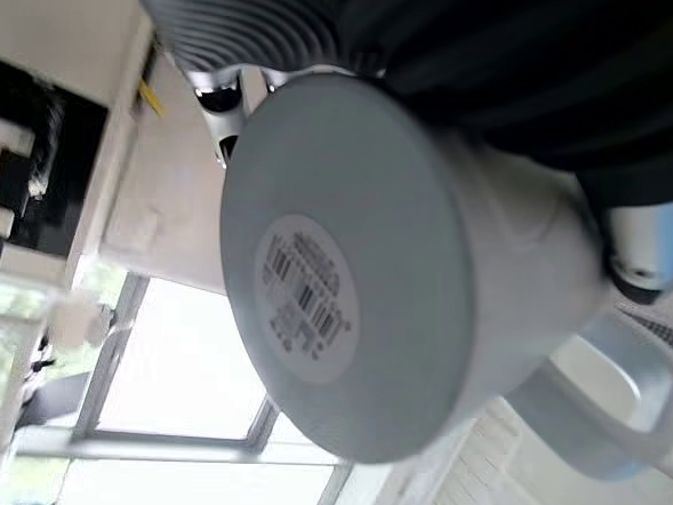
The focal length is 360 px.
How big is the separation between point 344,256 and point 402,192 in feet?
0.059

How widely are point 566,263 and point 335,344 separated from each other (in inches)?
1.99

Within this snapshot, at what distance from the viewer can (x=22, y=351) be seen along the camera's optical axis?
1151 millimetres

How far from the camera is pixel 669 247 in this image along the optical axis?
0.067 m

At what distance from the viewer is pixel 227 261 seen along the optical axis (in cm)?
10.4

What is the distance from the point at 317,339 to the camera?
0.079 m

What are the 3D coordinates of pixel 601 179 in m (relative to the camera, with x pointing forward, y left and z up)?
(0.061, -0.046, 0.012)

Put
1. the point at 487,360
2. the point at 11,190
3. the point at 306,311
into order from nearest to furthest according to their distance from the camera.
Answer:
the point at 487,360
the point at 306,311
the point at 11,190

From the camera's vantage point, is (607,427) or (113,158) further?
(113,158)

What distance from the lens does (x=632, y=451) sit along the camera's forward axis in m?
0.076

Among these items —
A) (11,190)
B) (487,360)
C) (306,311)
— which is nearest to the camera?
(487,360)

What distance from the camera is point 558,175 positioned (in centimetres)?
7.2

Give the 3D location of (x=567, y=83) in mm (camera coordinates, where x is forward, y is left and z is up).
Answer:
(48, -31, 23)

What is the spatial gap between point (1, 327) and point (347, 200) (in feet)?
5.002

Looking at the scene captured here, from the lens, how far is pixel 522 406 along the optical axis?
8.5 cm

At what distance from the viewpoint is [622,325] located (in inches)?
4.12

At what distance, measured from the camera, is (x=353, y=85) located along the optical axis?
0.064m

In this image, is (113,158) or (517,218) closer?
(517,218)

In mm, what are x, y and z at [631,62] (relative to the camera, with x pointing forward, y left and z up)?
(44, -36, 23)

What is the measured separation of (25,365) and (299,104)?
1.524m

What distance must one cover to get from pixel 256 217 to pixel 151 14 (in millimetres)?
44

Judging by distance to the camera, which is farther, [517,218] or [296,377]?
[296,377]

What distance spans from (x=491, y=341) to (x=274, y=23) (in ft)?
0.215
